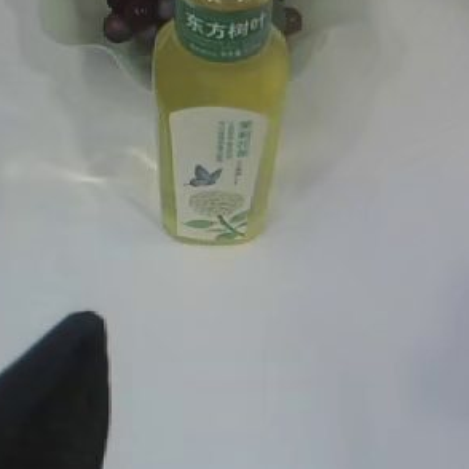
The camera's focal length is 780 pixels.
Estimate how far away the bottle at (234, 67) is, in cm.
34.4
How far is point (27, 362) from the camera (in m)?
0.10
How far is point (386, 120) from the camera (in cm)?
51.2
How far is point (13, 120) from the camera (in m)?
0.48
